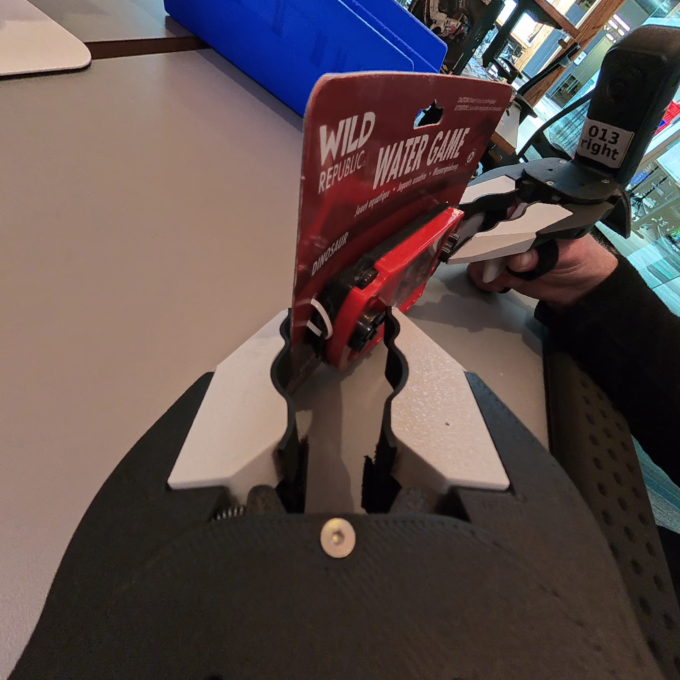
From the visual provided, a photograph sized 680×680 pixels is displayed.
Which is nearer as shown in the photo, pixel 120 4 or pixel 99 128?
pixel 99 128

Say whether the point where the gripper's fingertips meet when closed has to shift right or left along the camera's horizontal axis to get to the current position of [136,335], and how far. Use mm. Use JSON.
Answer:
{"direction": "left", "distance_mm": 108}

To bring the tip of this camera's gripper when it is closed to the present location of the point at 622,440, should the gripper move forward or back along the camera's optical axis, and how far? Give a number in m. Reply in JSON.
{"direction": "forward", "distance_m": 0.121}

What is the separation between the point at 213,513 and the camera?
5.7 centimetres

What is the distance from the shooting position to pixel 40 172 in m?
0.169

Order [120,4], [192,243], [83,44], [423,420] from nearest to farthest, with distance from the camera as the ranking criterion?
[423,420] < [192,243] < [83,44] < [120,4]

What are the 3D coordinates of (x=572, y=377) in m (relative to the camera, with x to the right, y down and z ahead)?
(0.238, 0.039, 0.293)

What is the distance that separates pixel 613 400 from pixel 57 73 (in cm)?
56.8

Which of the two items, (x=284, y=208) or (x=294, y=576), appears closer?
(x=294, y=576)

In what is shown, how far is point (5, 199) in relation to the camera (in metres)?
0.154

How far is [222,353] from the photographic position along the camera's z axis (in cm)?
16.7

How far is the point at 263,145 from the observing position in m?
0.280

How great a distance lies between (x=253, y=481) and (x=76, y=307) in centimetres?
14.7

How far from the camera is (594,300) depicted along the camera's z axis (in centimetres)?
29.4

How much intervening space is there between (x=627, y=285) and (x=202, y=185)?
40.3 centimetres

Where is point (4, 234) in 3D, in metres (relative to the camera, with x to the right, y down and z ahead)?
(-0.172, -0.054, 0.146)

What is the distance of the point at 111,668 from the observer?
37 mm

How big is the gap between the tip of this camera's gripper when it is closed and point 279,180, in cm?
18.3

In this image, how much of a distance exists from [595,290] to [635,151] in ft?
0.418

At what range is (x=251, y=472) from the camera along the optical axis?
0.212ft

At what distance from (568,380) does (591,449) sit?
72 millimetres

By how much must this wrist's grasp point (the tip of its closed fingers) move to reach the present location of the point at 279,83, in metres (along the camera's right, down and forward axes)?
(-0.068, -0.270, 0.166)

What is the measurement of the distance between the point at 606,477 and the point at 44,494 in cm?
36.0

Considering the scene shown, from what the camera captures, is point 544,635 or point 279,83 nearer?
point 544,635

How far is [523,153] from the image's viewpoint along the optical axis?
6.157ft

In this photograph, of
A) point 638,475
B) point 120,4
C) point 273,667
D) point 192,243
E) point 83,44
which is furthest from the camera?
point 120,4

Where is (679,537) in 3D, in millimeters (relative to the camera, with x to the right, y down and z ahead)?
(326, 190, 274)
